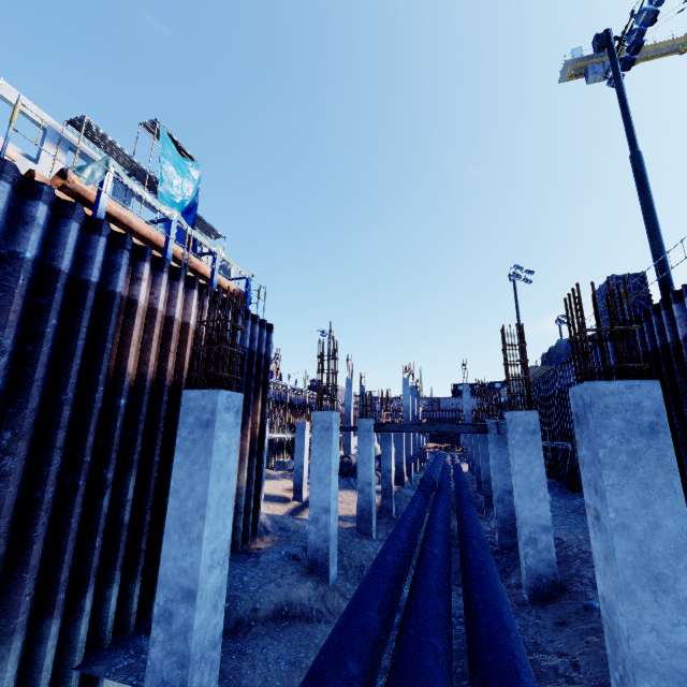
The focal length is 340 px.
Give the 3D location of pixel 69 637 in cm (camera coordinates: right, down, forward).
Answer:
(-438, 469, 548)

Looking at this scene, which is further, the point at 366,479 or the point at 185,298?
the point at 366,479

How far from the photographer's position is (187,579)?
423cm

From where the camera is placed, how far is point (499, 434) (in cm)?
1191

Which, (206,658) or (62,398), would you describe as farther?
(62,398)

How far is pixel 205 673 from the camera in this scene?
4.20 meters

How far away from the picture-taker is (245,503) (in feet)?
34.0

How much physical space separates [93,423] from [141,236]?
463cm

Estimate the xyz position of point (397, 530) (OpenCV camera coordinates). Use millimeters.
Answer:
(1301, 4495, 8242)

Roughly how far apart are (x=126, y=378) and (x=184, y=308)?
234 cm

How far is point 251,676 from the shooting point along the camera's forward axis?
17.4 feet

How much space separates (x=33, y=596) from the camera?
16.7 ft

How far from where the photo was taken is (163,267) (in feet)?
25.2

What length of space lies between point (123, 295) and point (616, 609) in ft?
27.9

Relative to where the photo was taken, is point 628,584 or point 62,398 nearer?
point 628,584

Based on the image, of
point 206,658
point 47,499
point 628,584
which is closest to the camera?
point 628,584

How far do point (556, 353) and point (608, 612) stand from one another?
66.2 feet

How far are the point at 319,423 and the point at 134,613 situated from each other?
528 cm

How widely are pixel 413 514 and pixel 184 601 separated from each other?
7316 millimetres

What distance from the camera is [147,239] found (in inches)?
332

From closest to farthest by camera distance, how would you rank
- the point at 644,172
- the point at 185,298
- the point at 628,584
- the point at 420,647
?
the point at 628,584
the point at 420,647
the point at 185,298
the point at 644,172

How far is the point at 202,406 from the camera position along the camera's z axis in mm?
4770

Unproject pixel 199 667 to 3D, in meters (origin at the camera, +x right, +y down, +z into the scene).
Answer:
(-1.72, 3.86, 4.10)
